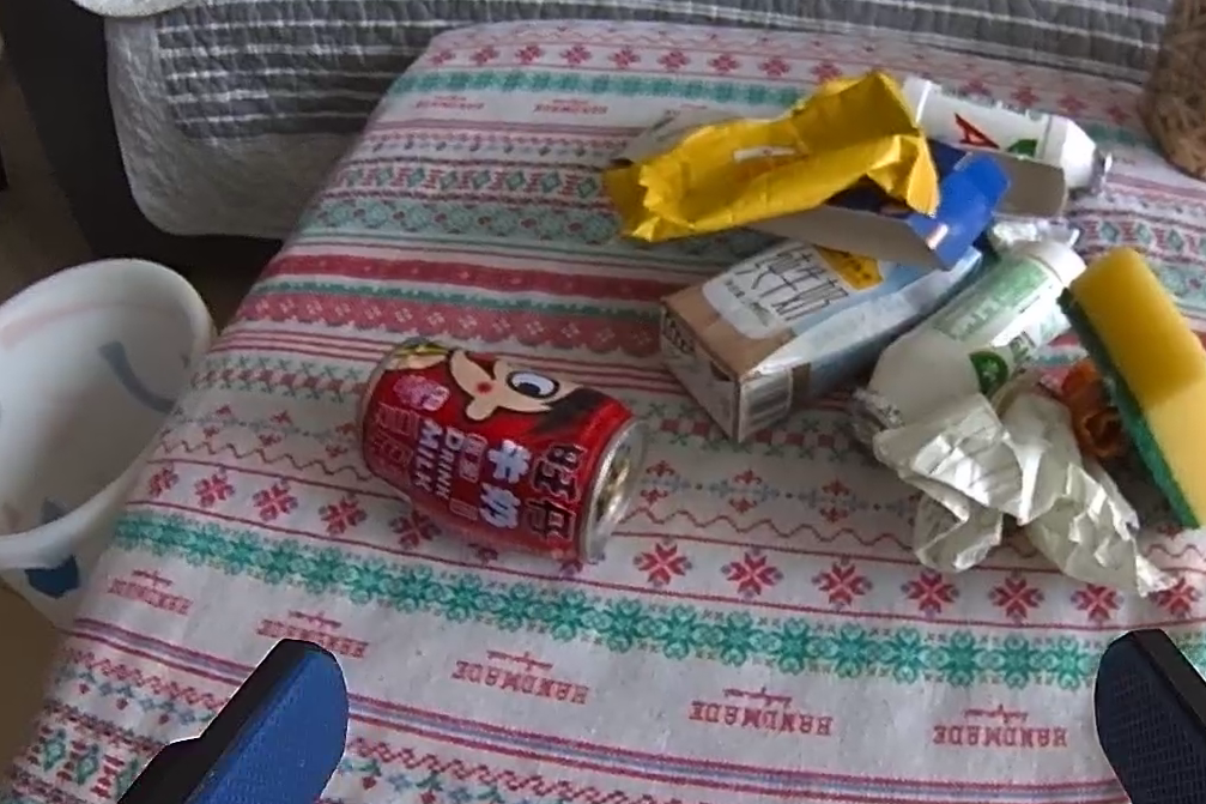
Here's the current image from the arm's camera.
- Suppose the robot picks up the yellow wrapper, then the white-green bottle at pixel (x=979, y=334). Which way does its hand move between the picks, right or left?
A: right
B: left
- A
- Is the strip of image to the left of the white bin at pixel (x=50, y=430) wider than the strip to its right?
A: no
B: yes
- A
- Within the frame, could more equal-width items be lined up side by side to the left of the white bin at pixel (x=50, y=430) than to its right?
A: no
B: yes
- A
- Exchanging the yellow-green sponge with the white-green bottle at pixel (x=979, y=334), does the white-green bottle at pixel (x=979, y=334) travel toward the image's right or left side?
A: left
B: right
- B
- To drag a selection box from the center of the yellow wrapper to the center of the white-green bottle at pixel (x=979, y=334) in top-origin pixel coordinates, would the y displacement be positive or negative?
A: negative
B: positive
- B
